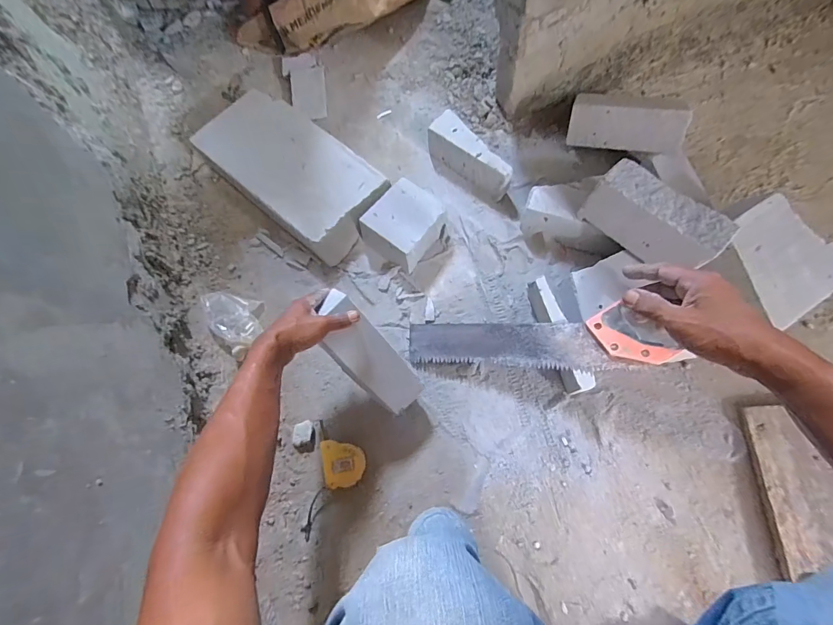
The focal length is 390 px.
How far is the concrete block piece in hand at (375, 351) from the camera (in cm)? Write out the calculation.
Opposite edges: (317, 303), (410, 405)
Real span ≈ 20.7 cm
Span in the image = sqrt((410 - 317)^2 + (405 - 303)^2) = 138 px
Distance from the camera = focal length * real span / span in the image = 390 * 20.7 / 138 = 58.5 cm
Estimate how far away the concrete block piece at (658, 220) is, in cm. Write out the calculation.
Opposite edges: (596, 184), (717, 256)
Real span ≈ 22.7 cm
Span in the image = sqrt((717 - 596)^2 + (256 - 184)^2) = 141 px
Distance from the camera = focal length * real span / span in the image = 390 * 22.7 / 141 = 62.8 cm
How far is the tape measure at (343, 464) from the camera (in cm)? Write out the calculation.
Opposite edges: (333, 440), (333, 490)
Real span ≈ 8.2 cm
Span in the image = 490 - 440 = 50 px
Distance from the camera = focal length * real span / span in the image = 390 * 8.2 / 50 = 64.0 cm
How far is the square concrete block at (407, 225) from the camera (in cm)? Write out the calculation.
Opposite edges: (428, 192), (378, 254)
Real span ≈ 15.5 cm
Span in the image = sqrt((428 - 378)^2 + (254 - 192)^2) = 80 px
Distance from the camera = focal length * real span / span in the image = 390 * 15.5 / 80 = 75.6 cm
